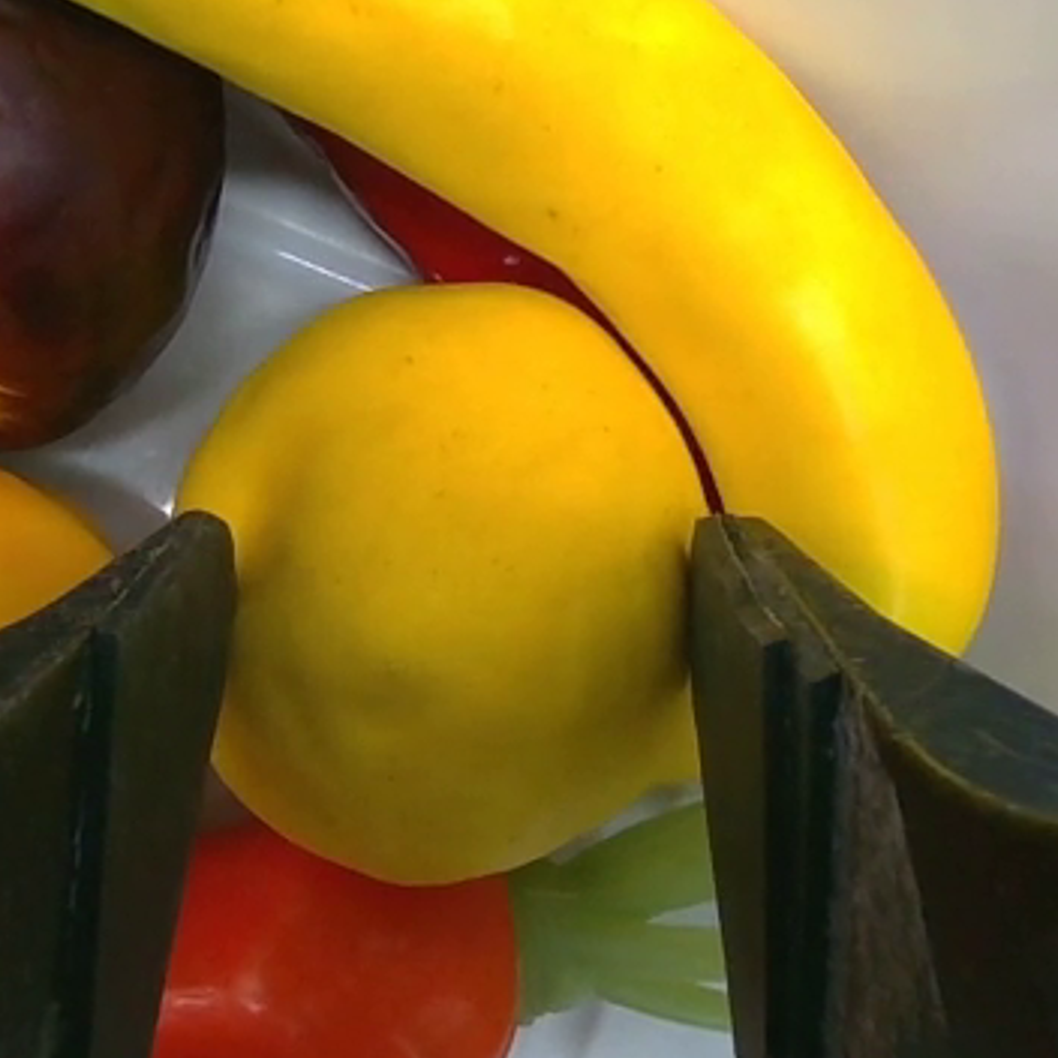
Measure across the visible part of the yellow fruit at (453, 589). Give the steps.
Actual size ≈ 6.7 cm
Opposite edges: (412, 290), (492, 870)
Size in the image = √((492 − 412)² + (870 − 290)²) = 585 px
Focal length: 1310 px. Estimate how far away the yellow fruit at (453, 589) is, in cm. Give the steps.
Distance from the camera = focal length × actual size ÷ size in the image = 1310 × 6.7 ÷ 585 = 15.0 cm
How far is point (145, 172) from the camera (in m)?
0.145
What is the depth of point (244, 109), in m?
0.199
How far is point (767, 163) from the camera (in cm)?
14.3
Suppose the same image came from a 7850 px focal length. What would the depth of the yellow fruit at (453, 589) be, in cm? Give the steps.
Distance from the camera = focal length × actual size ÷ size in the image = 7850 × 6.7 ÷ 585 = 89.9 cm
